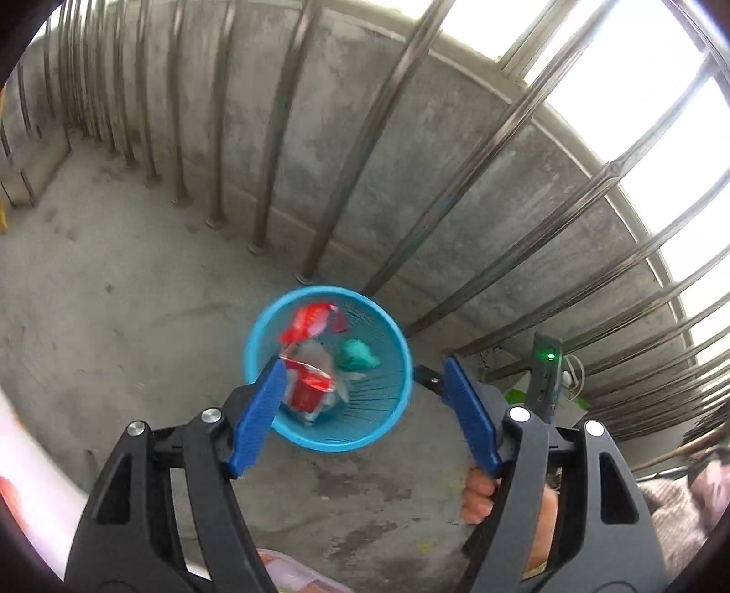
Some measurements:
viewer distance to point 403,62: 9.9 in
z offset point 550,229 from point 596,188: 3.1 in
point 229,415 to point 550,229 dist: 17.0 in
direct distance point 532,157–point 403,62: 11.1 in
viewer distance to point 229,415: 3.0 in
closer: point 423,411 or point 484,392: point 484,392
